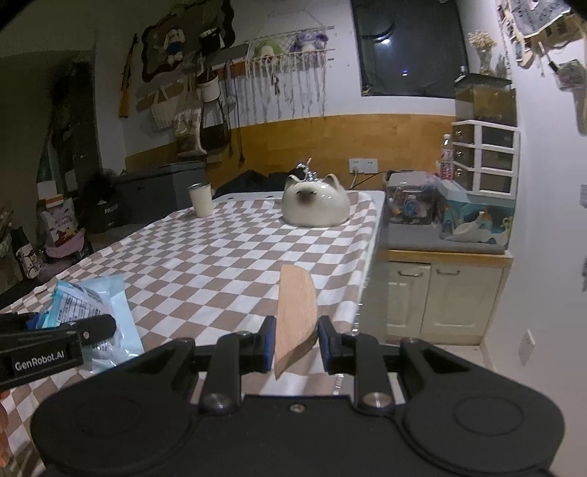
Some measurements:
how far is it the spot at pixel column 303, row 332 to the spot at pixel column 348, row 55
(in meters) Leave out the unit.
1.69
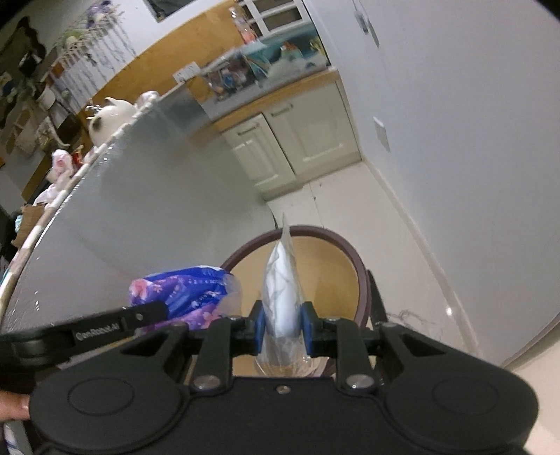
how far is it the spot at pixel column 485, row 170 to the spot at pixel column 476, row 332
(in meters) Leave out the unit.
0.44
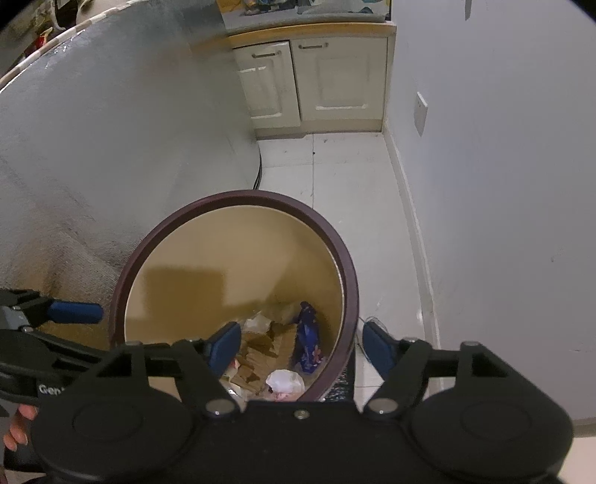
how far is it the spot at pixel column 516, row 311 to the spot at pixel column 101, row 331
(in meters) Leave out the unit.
0.58
